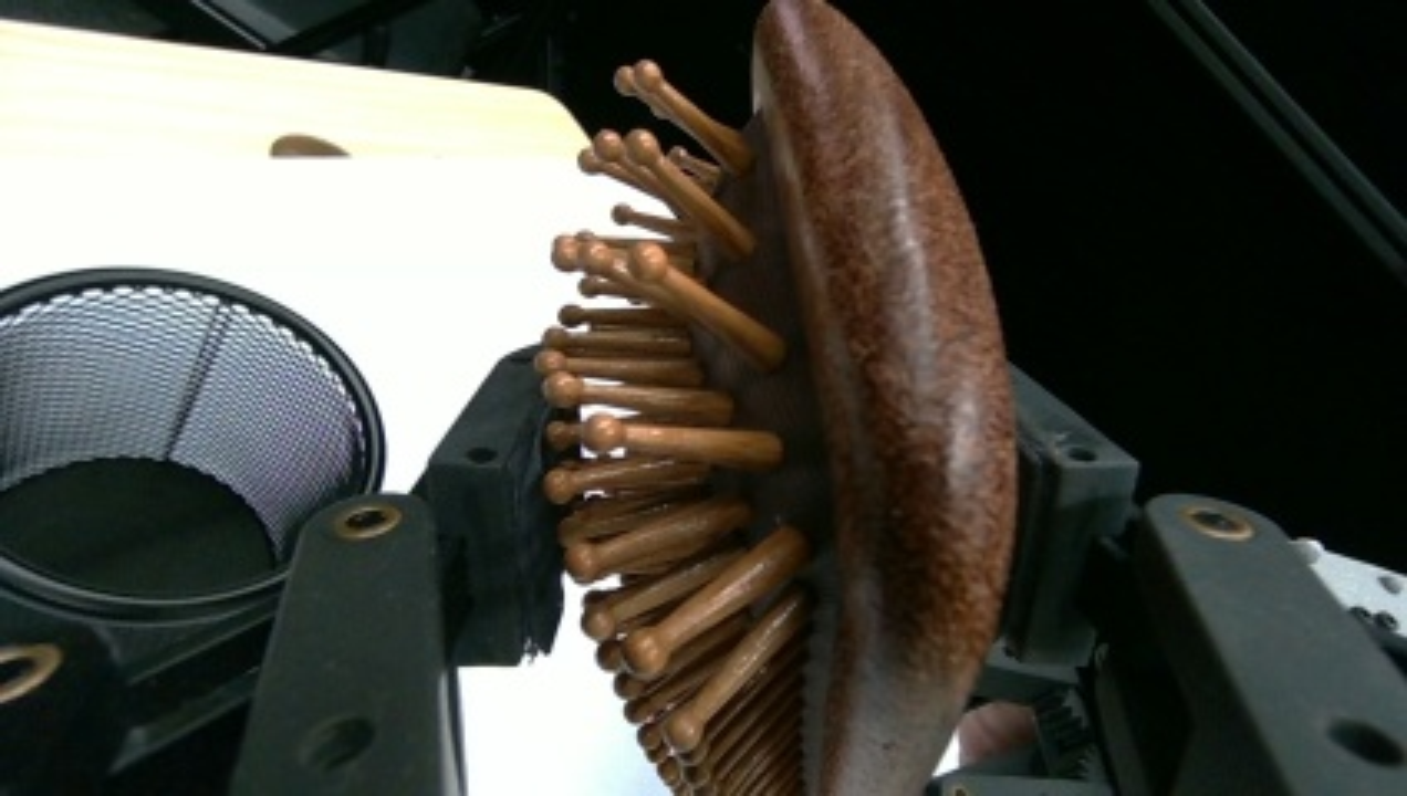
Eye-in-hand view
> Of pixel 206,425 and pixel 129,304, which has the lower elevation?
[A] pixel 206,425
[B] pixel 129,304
A
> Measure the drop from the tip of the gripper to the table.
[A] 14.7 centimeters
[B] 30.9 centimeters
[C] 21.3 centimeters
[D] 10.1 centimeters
C
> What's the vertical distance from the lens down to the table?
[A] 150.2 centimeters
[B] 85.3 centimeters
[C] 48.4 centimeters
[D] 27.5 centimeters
D
